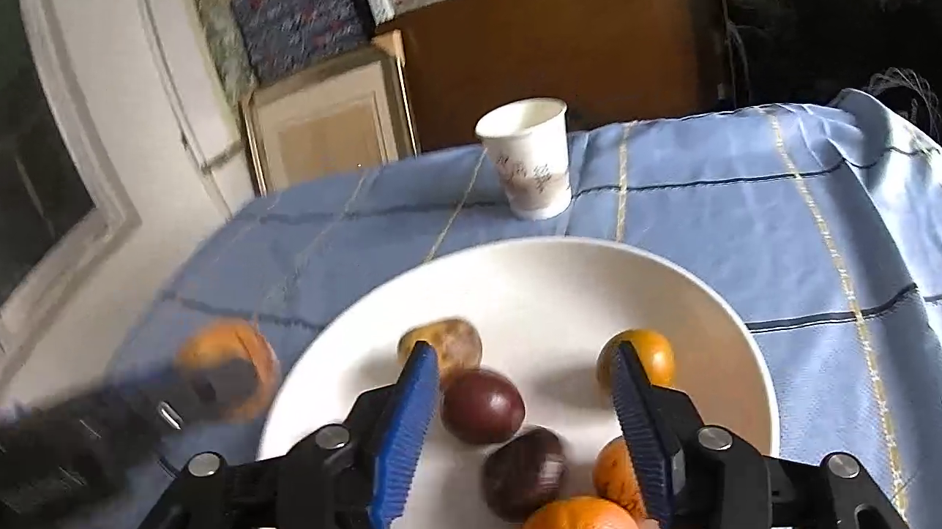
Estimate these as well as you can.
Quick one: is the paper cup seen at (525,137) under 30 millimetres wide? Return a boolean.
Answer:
False
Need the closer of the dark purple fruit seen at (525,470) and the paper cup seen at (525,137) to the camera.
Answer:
The dark purple fruit.
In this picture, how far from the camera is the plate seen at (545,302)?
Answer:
28.0 centimetres.
